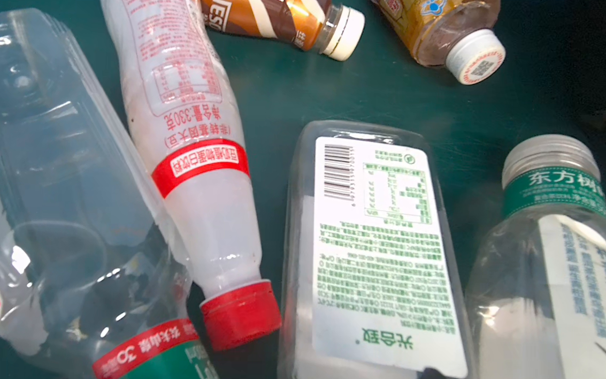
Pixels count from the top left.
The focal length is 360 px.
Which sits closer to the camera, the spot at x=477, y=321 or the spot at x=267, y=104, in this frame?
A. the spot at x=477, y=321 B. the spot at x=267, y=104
A
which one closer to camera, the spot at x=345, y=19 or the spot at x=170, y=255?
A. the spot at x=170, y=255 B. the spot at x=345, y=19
A
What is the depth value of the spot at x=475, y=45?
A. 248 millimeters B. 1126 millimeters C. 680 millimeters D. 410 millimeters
A
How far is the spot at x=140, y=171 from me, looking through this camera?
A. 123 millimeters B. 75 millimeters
A
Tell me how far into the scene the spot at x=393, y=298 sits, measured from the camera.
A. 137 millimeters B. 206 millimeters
A
